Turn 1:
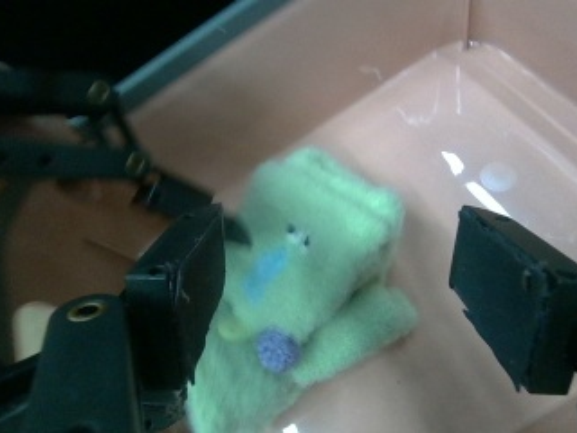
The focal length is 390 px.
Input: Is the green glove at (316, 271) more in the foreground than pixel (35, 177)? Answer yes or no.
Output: no
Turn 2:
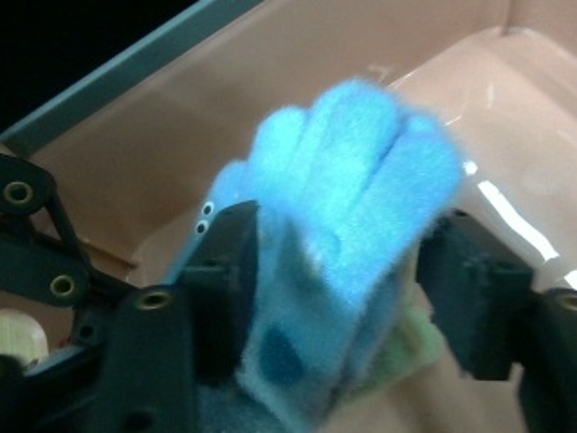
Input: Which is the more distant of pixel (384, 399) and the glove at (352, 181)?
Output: pixel (384, 399)
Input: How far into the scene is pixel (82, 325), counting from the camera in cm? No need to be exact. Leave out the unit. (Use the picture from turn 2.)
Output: 8
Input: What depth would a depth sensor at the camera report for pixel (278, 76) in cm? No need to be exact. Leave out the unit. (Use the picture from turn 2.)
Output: 17
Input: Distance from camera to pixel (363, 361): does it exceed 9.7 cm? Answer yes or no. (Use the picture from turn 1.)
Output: yes
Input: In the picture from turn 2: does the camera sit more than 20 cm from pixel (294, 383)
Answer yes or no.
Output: no
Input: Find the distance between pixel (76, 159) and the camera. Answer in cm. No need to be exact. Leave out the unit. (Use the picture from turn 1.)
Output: 11
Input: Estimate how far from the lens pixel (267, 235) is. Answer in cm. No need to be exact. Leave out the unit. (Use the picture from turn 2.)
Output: 10
